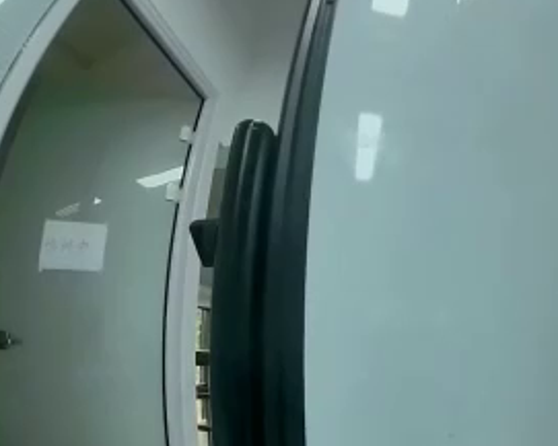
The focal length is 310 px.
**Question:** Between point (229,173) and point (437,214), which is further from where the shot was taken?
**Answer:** point (229,173)

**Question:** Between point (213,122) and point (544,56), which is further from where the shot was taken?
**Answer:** point (213,122)

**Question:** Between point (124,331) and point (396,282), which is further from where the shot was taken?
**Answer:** point (124,331)

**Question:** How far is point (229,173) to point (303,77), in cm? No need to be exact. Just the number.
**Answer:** 7

